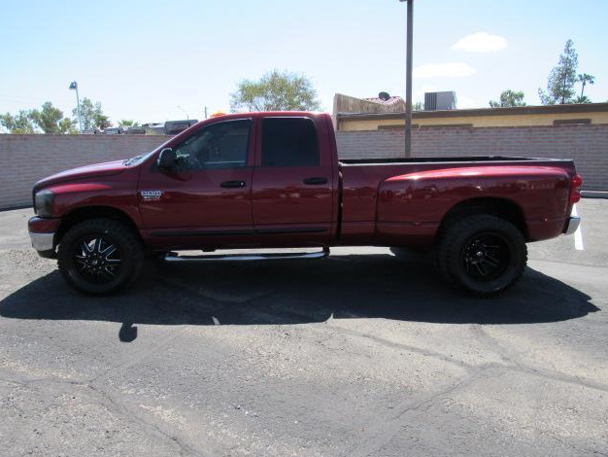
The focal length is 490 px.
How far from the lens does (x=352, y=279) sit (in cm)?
585

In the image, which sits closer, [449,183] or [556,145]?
[449,183]

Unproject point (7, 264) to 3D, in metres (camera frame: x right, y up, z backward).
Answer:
(-4.13, -0.51, -6.79)

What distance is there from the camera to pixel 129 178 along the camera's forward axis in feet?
16.8

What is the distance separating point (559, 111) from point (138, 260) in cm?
2099

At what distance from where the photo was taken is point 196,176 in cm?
509

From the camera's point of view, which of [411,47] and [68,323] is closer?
[68,323]

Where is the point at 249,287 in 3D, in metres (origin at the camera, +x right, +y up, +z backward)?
(-0.63, -0.67, -5.57)

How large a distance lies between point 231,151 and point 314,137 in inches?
35.5

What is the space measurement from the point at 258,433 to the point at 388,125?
23260 millimetres

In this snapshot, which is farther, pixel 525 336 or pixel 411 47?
pixel 411 47

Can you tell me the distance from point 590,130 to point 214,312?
580 inches

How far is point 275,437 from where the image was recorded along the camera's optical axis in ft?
9.31

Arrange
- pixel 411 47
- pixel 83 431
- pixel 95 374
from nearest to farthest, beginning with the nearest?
pixel 83 431 < pixel 95 374 < pixel 411 47

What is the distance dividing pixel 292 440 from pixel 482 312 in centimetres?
272

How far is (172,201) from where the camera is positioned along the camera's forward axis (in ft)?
16.7

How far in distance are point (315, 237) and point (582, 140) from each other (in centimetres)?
1347

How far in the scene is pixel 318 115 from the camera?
5.37 metres

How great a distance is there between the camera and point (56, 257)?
5204mm

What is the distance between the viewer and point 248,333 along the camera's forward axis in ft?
14.1

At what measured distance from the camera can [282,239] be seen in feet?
17.3

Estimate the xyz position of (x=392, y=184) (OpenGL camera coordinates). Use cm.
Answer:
(93, 46, -508)

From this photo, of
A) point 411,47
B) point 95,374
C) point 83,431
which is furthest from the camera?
point 411,47
